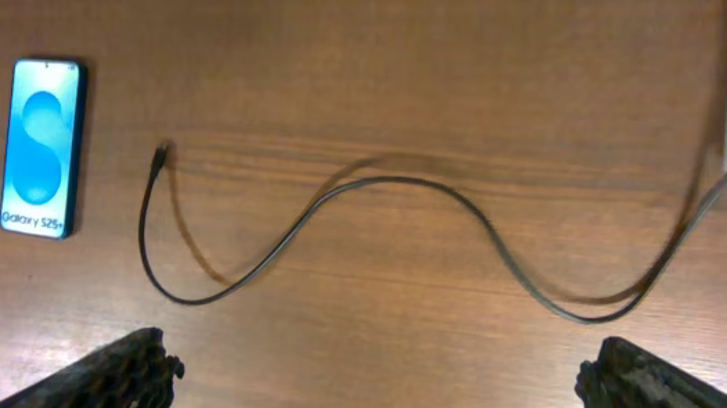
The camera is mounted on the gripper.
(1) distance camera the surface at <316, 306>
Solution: 36.3cm
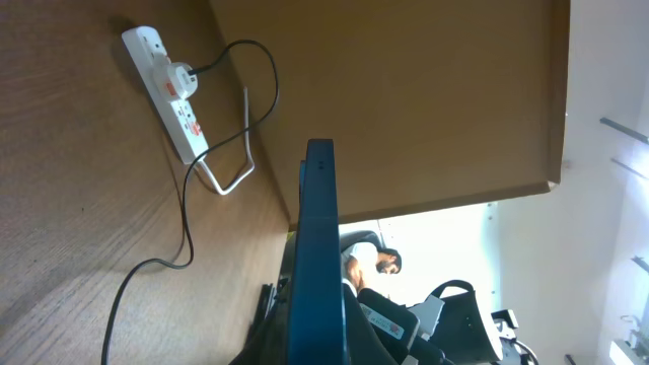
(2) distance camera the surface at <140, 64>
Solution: 46.5cm
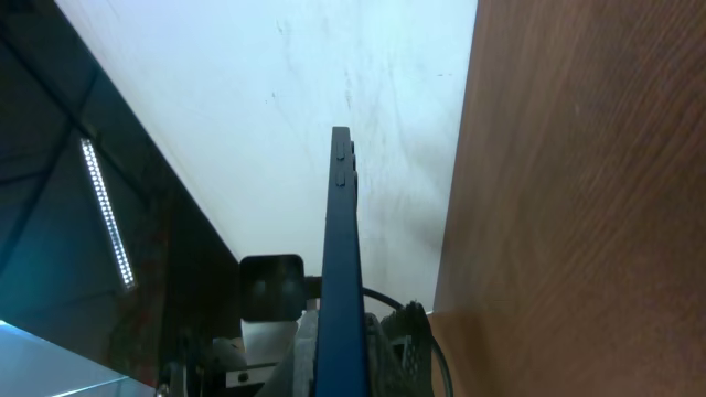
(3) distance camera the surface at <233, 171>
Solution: 46.2cm
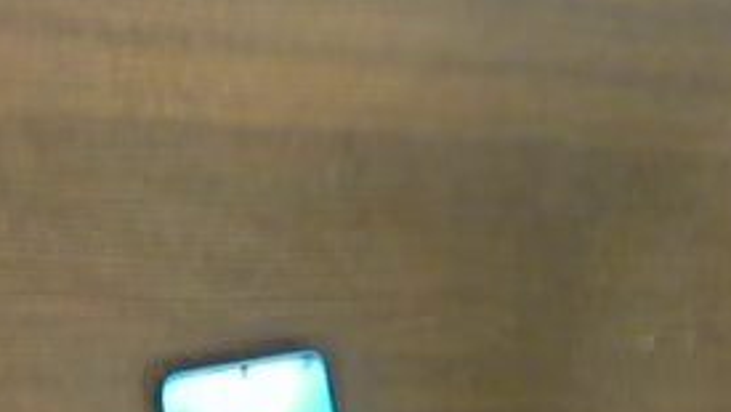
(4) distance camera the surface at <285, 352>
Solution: 37.3cm
